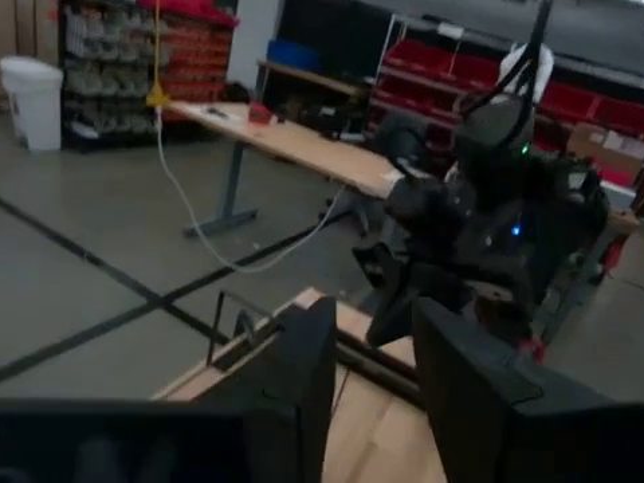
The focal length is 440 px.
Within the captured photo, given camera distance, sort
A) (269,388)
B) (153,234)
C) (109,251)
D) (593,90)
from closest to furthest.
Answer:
(269,388) → (109,251) → (153,234) → (593,90)

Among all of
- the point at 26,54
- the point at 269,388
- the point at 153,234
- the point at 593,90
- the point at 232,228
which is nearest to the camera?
the point at 269,388

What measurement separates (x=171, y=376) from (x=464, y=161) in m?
1.71

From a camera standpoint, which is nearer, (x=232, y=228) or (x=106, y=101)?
(x=232, y=228)

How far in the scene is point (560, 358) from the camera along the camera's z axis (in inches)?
99.71

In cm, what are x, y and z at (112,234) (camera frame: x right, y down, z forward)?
(-129.8, -4.5, 274.0)

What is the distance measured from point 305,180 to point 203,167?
104.8cm

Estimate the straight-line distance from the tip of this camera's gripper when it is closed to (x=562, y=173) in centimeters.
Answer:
36.9

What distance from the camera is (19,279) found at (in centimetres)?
210.7

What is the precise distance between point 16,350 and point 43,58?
3154 mm

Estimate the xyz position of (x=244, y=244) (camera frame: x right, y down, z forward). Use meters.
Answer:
(-0.531, 0.024, 3.036)

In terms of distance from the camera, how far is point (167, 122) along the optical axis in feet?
15.54

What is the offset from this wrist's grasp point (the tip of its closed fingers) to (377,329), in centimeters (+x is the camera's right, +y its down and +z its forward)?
(3.0, 5.2, 24.5)

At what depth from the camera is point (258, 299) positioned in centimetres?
247.5

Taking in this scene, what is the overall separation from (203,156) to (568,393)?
4823 millimetres

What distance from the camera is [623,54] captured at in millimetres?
4176

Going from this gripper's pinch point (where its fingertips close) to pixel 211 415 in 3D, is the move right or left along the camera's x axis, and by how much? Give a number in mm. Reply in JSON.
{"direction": "left", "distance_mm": 24}

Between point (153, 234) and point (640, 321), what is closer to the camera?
point (153, 234)

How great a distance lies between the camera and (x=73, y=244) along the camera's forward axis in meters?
2.51

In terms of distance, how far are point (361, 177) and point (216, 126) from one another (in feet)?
3.13

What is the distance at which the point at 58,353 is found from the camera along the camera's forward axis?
176.1 centimetres

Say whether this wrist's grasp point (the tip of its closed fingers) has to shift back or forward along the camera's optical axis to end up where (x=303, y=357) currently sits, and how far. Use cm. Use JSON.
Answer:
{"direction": "back", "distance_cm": 3.7}

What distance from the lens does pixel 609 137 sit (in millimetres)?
2673

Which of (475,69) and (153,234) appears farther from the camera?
(475,69)

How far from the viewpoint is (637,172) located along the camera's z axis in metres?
2.54

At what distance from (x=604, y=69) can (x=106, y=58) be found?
187.17 inches

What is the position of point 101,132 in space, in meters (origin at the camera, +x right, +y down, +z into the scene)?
(-2.025, -1.004, 4.073)
